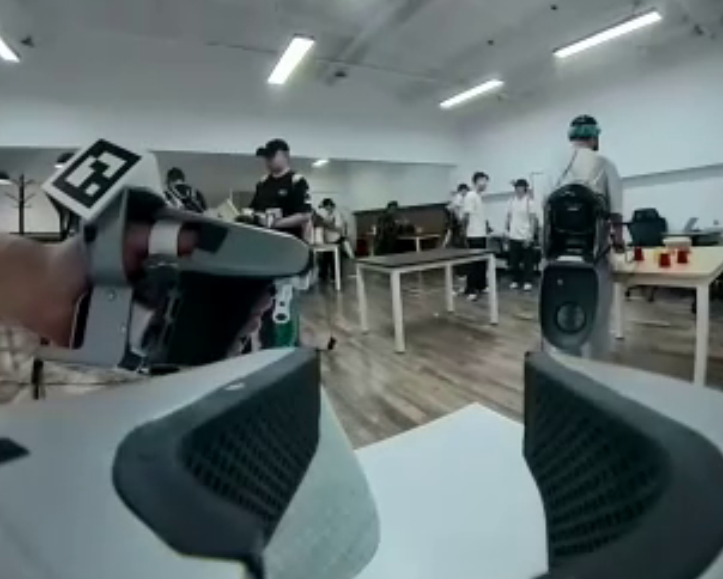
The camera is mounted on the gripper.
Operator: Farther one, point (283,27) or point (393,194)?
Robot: point (393,194)
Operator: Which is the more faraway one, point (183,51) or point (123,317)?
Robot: point (183,51)
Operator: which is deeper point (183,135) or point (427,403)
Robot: point (183,135)
